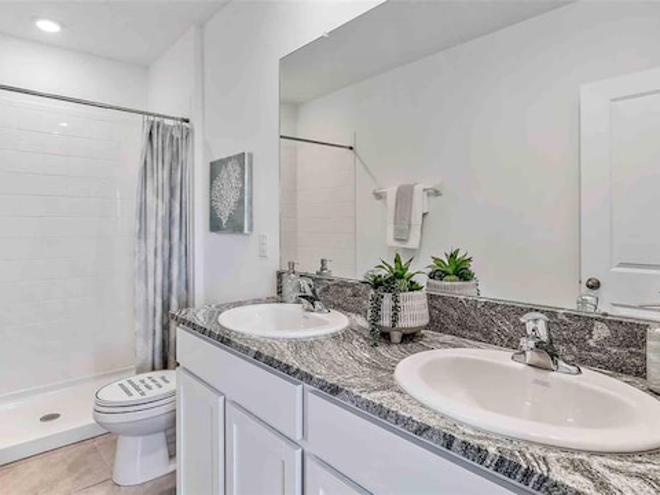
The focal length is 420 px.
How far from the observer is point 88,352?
2.91m

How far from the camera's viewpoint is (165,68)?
288cm

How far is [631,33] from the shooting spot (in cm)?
96

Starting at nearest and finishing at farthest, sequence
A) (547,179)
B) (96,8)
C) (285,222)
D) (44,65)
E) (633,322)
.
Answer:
(633,322) < (547,179) < (285,222) < (96,8) < (44,65)

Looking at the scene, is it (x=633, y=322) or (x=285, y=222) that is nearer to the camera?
(x=633, y=322)

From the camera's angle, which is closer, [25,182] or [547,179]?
[547,179]

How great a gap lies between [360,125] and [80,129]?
2.25m

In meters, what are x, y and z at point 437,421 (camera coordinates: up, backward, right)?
(-0.29, -0.70, 0.18)

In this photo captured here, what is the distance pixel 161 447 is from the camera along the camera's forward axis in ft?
6.51

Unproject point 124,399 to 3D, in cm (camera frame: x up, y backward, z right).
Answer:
(-67, -184, -91)

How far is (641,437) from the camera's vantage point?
0.61 meters

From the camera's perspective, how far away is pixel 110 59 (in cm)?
296

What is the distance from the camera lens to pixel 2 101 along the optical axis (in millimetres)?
2576

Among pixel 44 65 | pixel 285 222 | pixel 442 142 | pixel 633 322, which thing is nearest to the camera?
pixel 633 322

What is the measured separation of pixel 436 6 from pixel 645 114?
0.70 m

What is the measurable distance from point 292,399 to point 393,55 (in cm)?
116

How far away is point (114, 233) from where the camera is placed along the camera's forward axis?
9.84 feet

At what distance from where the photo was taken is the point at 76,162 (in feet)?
9.33

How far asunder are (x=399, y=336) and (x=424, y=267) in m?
0.30

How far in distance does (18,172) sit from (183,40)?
4.43 feet

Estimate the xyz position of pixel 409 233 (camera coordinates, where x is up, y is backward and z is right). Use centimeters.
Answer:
(5, -141, 26)

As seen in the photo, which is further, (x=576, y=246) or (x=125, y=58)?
(x=125, y=58)

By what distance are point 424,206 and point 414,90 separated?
1.29 feet
